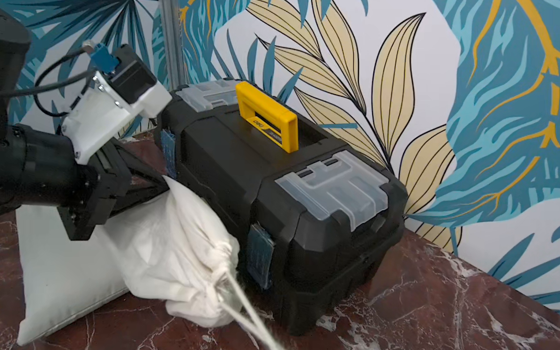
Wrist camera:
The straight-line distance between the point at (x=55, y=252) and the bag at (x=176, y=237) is 0.201m.
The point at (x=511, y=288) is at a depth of 0.516m.
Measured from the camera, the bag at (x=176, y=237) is 0.339m away.
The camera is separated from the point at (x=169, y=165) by 0.551m.
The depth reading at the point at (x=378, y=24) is 0.529m.
